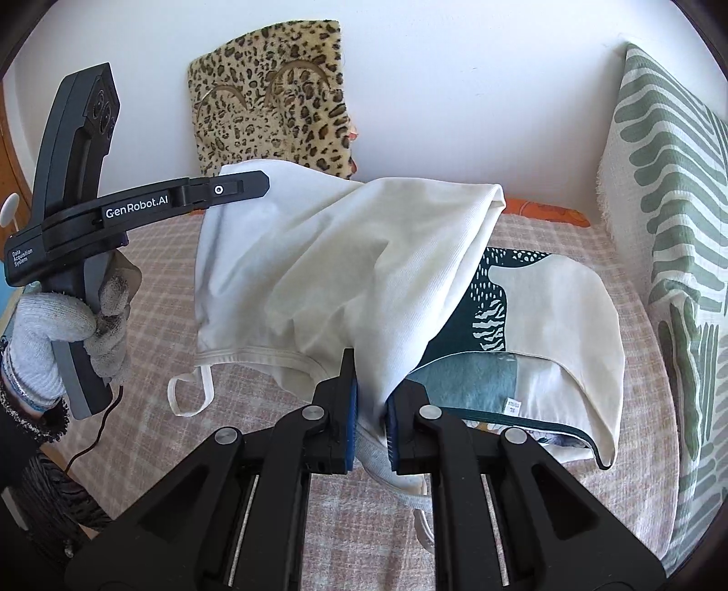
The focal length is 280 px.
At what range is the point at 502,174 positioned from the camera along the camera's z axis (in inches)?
19.60

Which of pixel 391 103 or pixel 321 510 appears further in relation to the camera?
pixel 391 103

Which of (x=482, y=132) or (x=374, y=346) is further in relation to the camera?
(x=482, y=132)

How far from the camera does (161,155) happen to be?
58.3 cm

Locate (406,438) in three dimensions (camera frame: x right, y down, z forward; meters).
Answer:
(0.011, 0.043, 0.071)

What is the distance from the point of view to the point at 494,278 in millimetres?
251

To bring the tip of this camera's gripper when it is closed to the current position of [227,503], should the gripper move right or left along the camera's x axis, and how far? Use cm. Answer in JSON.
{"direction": "left", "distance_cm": 3.4}

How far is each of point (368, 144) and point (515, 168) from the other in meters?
0.304

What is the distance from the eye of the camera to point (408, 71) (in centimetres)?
39.7

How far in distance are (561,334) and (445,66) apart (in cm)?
47.2

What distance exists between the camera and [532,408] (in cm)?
16.9

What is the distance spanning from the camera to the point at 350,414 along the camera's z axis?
0.258 feet

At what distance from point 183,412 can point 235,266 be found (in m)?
0.203

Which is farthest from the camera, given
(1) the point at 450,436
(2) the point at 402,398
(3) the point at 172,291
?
(3) the point at 172,291

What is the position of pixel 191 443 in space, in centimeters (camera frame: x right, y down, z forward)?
(-17.7, 15.9, 21.1)

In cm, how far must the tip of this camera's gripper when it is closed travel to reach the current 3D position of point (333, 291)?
4.0

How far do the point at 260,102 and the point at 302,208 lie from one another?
42.5cm

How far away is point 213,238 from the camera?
0.154 m

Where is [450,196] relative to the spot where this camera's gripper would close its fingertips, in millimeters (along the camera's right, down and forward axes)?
(45, -86, 14)

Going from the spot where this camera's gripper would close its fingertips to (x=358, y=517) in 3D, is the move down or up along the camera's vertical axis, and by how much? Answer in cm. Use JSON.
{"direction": "down", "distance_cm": 15.0}

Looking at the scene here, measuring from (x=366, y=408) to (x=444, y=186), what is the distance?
0.123m

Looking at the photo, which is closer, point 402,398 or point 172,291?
point 402,398

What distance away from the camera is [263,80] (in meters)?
0.392

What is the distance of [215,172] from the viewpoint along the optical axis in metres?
0.518

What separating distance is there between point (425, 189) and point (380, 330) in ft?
0.295

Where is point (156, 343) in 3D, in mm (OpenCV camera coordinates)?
(-282, 76, 295)

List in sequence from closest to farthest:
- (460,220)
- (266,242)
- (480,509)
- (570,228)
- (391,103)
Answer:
(480,509)
(460,220)
(266,242)
(570,228)
(391,103)
